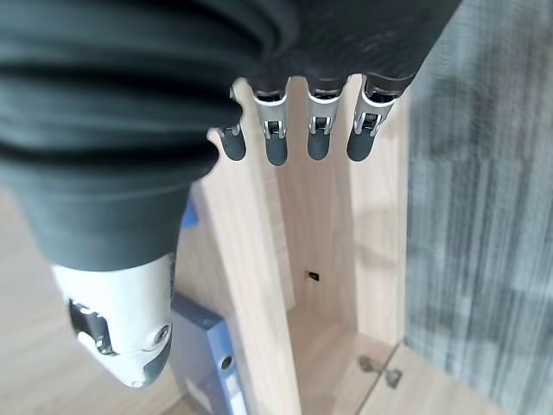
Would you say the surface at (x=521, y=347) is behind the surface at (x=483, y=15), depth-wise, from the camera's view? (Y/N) Y
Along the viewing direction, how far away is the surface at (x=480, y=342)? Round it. 62 centimetres
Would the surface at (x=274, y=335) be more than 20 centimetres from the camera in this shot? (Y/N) Y
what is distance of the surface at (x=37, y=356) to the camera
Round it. 43 centimetres
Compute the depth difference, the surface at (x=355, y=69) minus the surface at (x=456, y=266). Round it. -53 centimetres
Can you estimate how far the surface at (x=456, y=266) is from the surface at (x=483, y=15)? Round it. 47 centimetres
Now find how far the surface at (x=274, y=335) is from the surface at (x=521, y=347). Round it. 57 centimetres
